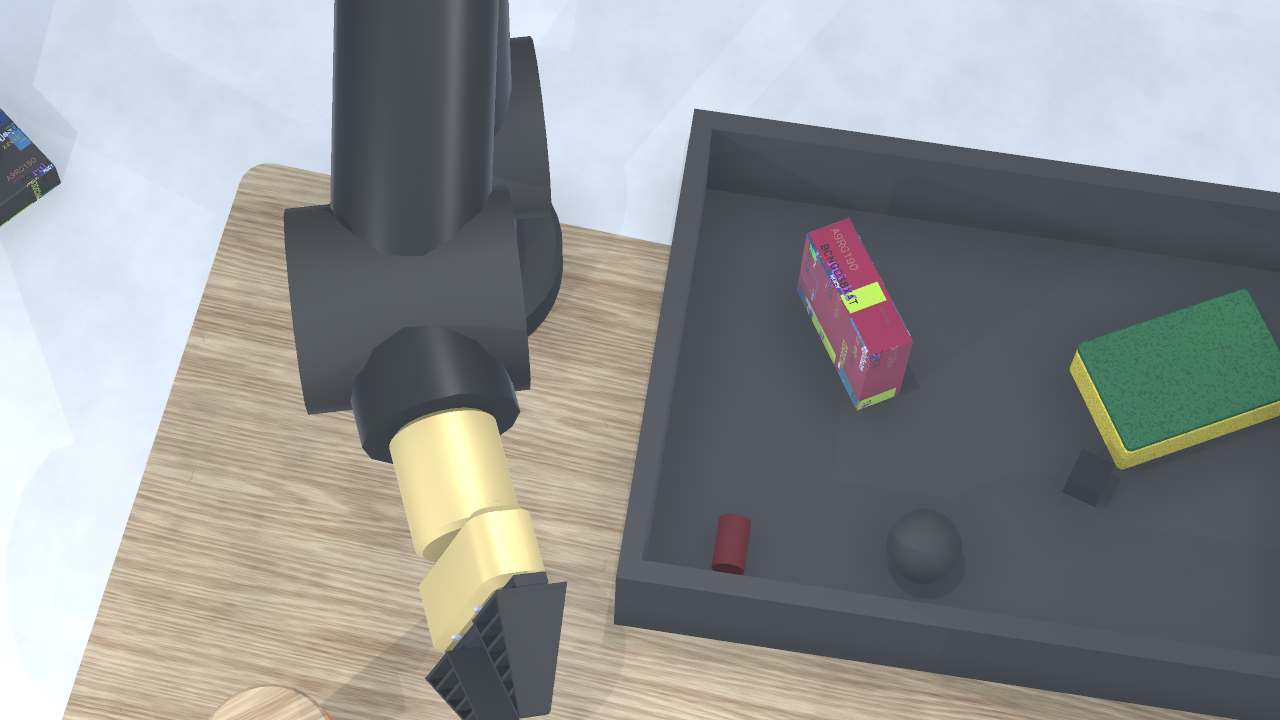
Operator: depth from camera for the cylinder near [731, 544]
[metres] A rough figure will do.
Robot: 1.5 metres.
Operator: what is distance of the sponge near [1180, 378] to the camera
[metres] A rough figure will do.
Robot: 1.5 metres.
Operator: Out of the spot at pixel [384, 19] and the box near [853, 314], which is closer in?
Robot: The spot at pixel [384, 19].
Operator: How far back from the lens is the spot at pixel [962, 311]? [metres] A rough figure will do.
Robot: 1.6 metres.
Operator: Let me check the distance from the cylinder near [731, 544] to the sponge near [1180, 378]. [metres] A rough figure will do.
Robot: 0.3 metres.
